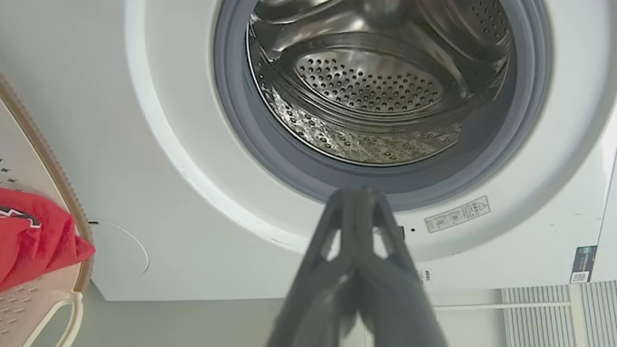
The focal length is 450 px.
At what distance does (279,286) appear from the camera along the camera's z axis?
637mm

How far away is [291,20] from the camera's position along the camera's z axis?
82.3 cm

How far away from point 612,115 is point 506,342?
1.67 meters

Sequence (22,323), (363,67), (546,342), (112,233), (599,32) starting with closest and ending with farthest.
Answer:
(599,32)
(22,323)
(112,233)
(363,67)
(546,342)

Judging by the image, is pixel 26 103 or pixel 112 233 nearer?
pixel 26 103

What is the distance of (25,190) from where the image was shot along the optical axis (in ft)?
1.66

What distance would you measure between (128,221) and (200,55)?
258mm

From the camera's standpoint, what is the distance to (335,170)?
22.46 inches

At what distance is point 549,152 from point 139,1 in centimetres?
45.0

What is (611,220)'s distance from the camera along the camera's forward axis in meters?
0.48

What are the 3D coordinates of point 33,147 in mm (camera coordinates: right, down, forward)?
(-273, -26, 482)

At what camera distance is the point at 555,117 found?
44.0 centimetres

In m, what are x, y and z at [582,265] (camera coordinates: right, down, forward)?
(0.350, 0.119, 0.527)

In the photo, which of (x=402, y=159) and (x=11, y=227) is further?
(x=402, y=159)

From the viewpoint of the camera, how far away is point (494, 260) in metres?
0.54

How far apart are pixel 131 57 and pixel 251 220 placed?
234 mm

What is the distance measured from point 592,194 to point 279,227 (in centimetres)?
38.3

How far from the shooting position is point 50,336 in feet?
1.66

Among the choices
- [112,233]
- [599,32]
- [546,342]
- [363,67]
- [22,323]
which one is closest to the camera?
[599,32]

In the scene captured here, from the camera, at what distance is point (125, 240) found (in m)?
0.64

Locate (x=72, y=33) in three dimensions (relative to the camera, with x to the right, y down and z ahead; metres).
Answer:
(-0.231, -0.139, 0.470)

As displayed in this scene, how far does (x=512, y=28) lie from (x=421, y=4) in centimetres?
38.2
